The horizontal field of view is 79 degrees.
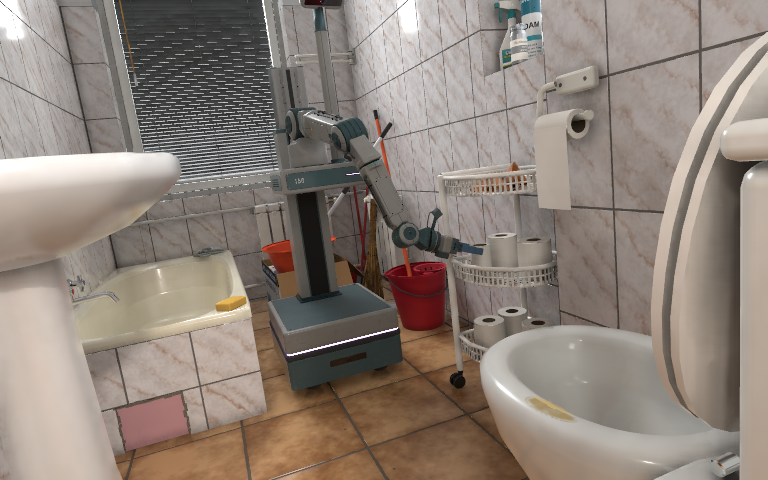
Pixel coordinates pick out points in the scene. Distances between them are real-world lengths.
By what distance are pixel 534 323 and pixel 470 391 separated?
32.7cm

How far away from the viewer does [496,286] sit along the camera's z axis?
1.38m

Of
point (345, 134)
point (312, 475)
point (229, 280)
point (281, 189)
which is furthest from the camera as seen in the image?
point (229, 280)

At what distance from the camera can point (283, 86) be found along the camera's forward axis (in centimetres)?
186.3

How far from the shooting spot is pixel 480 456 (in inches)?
48.76

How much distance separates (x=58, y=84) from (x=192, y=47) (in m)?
0.84

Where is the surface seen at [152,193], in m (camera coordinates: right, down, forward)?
(-0.453, -0.091, 0.920)

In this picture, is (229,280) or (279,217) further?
(279,217)

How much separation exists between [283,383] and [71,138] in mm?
1624

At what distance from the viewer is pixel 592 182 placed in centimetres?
113.8

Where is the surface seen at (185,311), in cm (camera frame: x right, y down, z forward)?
(-114.1, 41.1, 270.2)

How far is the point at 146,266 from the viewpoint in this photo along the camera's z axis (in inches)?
106.79

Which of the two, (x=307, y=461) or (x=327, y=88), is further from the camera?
(x=327, y=88)

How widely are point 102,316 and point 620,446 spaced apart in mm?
2143

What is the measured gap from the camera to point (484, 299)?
2011mm

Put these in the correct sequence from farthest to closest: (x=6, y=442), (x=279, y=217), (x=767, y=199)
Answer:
(x=279, y=217)
(x=6, y=442)
(x=767, y=199)

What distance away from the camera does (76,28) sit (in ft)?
8.39

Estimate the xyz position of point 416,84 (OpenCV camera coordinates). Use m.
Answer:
(0.157, -0.749, 2.265)

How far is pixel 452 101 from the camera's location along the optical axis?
77.96 inches

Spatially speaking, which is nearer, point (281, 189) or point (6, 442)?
point (6, 442)

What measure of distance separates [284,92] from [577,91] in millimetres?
1162

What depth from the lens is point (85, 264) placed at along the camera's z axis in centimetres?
214.8

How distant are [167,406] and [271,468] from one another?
0.43 metres
